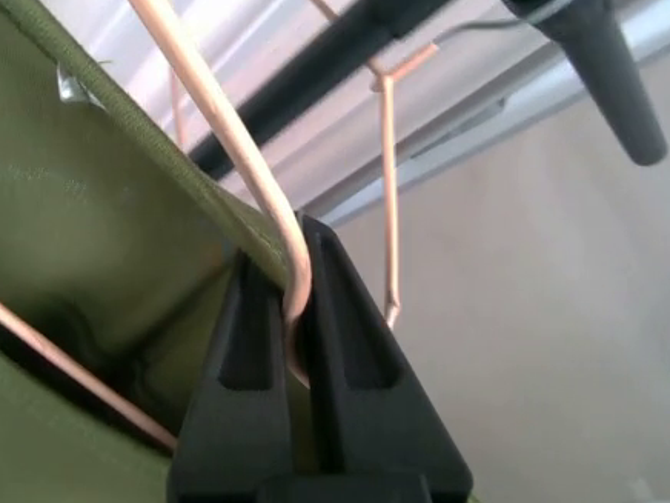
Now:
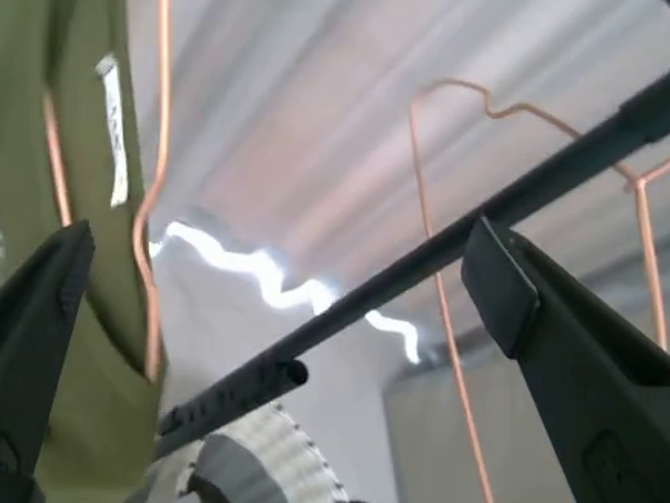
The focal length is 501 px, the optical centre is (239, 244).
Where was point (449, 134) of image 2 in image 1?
[240, 19]
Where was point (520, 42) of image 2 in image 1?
out of view
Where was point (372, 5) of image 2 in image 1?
out of view
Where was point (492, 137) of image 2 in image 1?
[284, 22]
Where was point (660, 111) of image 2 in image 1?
out of view
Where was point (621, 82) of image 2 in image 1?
out of view
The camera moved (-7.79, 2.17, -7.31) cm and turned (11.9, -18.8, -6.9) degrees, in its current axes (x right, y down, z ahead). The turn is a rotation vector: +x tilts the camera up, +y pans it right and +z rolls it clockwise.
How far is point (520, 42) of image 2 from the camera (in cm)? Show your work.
Same point in image 1: out of view, so can't triangulate
Depth ~ 87.5 cm
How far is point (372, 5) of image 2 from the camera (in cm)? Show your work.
Same point in image 1: out of view, so can't triangulate
Depth ~ 85.4 cm
